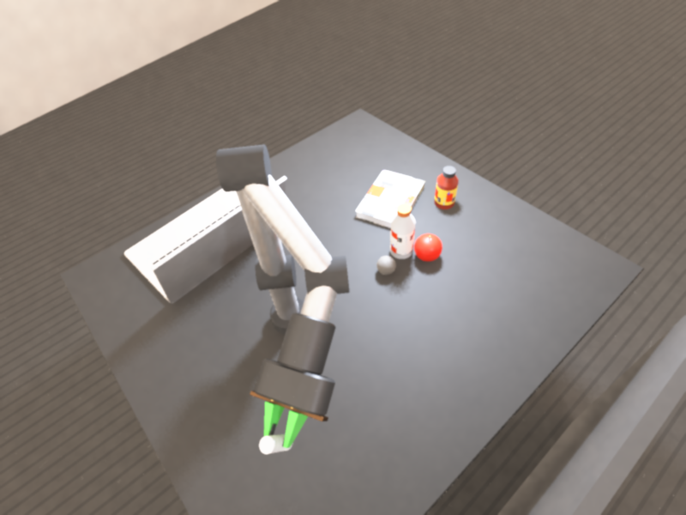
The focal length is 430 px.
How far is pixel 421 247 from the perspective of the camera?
0.950m

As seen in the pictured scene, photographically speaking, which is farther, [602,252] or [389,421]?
[602,252]

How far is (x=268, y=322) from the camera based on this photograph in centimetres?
91.1

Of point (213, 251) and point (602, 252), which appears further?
point (602, 252)

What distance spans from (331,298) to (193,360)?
0.388m

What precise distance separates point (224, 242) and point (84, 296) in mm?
374

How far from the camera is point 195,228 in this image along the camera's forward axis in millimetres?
1088

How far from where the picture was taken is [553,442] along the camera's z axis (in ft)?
4.723

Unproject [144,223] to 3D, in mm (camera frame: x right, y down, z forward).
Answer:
(-1049, -179, 2247)

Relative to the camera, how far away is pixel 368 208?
1078 mm

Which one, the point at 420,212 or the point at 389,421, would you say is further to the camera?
the point at 420,212

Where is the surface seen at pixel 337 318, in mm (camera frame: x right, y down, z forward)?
(-12, 130, 905)

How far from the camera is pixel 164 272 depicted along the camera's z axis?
0.811 meters

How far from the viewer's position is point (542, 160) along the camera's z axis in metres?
2.354

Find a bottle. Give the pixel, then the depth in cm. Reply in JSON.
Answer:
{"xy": [446, 189], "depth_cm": 103.6}

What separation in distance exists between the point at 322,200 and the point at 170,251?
40.6cm

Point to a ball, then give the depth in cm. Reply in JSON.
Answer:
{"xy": [386, 265], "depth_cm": 93.9}

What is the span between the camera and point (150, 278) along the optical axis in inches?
39.13

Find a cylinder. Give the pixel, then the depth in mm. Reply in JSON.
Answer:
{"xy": [273, 444], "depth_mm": 588}

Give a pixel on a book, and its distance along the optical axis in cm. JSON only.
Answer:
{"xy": [388, 197], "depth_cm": 109.7}

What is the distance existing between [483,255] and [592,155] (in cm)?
181.0
